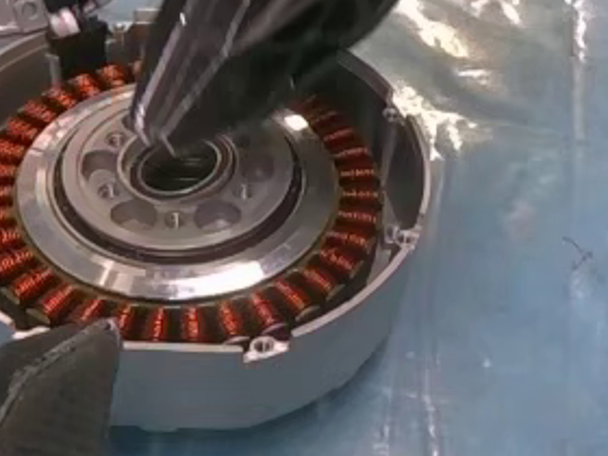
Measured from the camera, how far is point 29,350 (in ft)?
0.282

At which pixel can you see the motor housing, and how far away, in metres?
(179,276), 0.139 metres

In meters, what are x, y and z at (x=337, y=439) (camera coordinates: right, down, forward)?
(0.006, 0.039, 0.158)

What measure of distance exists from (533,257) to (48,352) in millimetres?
131

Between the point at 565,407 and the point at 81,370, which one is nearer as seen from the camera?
the point at 81,370

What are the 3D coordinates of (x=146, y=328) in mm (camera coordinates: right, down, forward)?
(-24, 16, 133)

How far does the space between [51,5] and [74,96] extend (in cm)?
1.8

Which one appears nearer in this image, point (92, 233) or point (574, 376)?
point (92, 233)

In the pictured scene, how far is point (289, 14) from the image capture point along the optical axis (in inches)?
5.12

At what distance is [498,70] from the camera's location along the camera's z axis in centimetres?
23.6

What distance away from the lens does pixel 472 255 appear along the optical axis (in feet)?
0.624

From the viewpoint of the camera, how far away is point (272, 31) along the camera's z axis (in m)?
0.131

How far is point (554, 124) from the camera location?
222 millimetres

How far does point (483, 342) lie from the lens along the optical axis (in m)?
0.175

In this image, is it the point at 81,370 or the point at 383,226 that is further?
the point at 383,226

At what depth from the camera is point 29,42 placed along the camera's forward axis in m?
0.168

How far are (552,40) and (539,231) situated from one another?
7.7cm

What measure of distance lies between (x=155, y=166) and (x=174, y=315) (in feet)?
0.102
